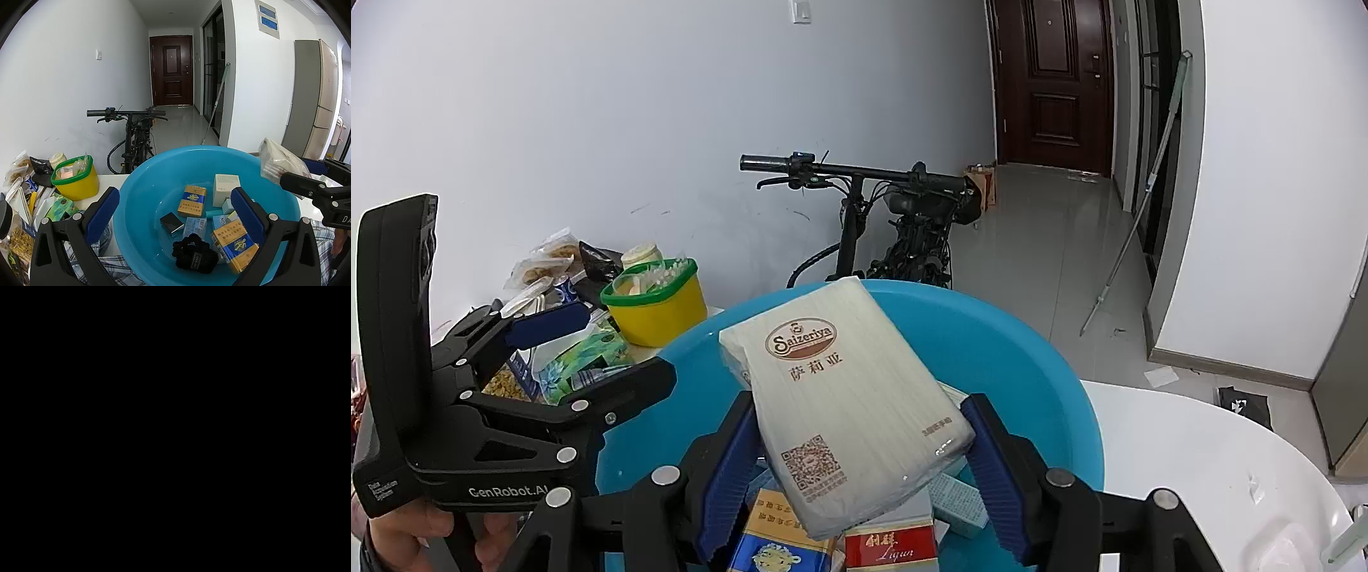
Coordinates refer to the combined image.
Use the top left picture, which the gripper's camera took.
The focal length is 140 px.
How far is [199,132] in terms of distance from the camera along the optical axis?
93.00 inches

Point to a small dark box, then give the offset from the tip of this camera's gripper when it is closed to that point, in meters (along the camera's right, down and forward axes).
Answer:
(171, 223), offset (-0.007, 0.109, 0.102)

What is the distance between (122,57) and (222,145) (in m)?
1.748

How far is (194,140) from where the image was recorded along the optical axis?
2.142 metres

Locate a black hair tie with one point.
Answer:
(194, 253)

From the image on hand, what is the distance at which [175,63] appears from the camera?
127.95 inches

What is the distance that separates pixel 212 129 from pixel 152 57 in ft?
8.722

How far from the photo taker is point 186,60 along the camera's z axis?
10.515 ft

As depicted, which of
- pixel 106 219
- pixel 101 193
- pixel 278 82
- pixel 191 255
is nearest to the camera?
pixel 106 219

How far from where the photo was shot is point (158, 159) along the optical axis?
0.314 metres

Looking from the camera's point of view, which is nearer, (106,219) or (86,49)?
(106,219)

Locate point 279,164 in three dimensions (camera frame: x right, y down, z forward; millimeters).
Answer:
(101, 15, 102)

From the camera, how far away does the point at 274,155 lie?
108 millimetres

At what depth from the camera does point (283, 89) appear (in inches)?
45.03

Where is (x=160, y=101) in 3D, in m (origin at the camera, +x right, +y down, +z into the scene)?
(-0.442, -1.403, 3.834)

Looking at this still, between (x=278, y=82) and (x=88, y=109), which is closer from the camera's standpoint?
(x=88, y=109)

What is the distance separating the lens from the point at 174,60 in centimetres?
319.8

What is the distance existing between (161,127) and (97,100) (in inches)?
68.35

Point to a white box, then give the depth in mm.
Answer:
(226, 189), 267 mm

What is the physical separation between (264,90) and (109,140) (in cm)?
173.5
